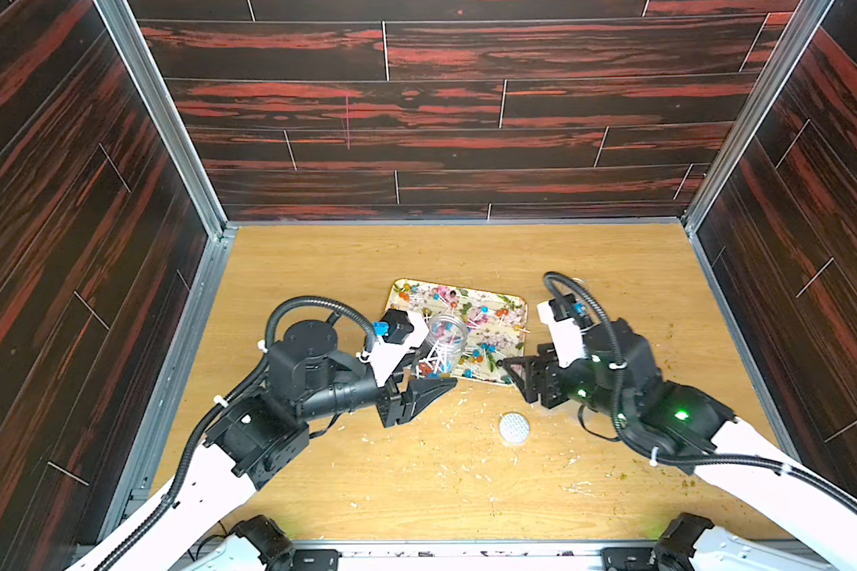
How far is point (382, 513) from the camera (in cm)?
81.3
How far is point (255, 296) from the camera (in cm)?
110.2
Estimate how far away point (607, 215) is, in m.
1.233
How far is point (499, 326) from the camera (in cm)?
103.1
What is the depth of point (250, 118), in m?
1.013
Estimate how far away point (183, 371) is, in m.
0.992
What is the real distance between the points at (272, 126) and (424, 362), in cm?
65.5
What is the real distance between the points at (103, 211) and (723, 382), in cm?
117.9
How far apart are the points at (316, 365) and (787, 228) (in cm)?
90.3
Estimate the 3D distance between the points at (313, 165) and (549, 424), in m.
0.729
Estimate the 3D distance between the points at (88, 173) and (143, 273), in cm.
22.2
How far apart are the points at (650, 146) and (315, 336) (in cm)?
88.1
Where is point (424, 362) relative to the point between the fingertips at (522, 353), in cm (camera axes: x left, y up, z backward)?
14.9, 0.9, 12.0
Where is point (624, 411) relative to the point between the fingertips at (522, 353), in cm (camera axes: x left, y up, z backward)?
-7.9, -3.2, 19.7
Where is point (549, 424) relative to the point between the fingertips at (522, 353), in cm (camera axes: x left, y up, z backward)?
-7.6, -15.3, -14.8
